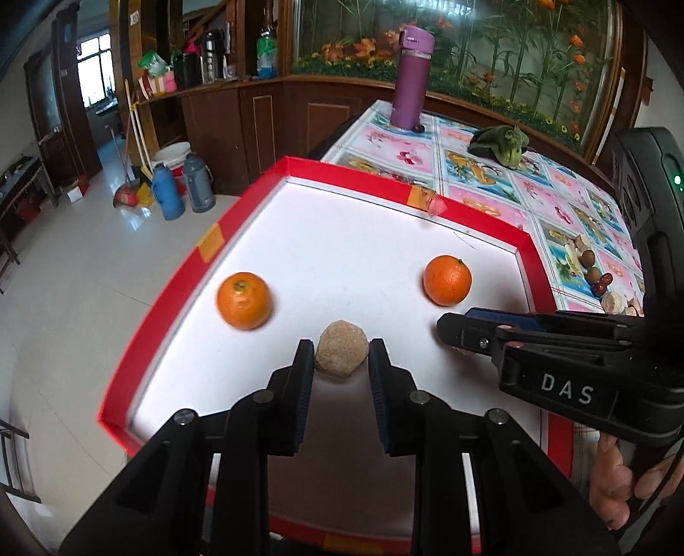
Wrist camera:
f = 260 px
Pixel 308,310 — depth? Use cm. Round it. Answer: 16 cm.
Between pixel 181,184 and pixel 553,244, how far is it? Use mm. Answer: 1686 mm.
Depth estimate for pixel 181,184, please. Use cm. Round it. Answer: 129 cm.
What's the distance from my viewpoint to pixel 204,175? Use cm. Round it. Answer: 124 cm.
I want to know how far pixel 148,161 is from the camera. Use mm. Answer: 1316 mm.
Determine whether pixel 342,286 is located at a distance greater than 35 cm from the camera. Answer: No.
